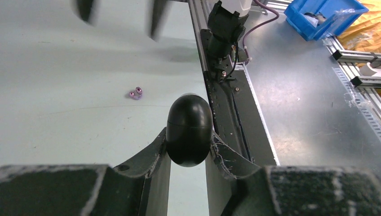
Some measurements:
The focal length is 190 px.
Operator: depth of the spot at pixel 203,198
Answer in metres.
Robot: 0.355
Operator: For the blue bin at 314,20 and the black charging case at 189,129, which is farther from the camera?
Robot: blue bin
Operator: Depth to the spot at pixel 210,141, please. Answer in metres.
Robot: 0.105
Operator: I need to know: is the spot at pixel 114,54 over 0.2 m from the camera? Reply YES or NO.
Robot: YES.
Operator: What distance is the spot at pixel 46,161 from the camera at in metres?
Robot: 0.333
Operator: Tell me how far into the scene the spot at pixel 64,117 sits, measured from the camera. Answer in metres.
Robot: 0.380
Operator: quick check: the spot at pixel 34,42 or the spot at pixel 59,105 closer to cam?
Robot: spot at pixel 59,105
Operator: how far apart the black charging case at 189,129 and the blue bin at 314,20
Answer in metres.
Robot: 0.857
